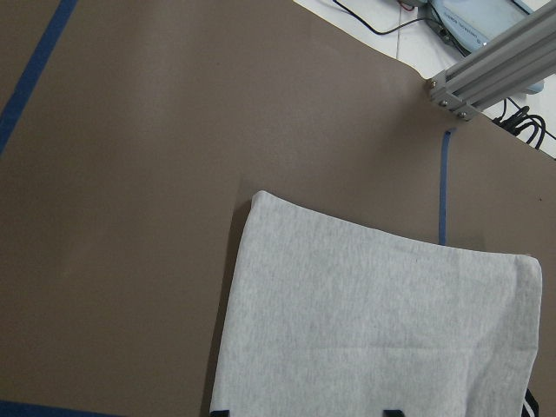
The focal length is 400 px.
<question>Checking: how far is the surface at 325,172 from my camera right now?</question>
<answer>37.9 cm</answer>
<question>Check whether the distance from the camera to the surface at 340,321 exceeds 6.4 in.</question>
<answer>yes</answer>
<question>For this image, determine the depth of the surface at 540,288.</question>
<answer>46.2 cm</answer>
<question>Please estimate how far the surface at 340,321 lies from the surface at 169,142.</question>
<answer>20.3 cm</answer>
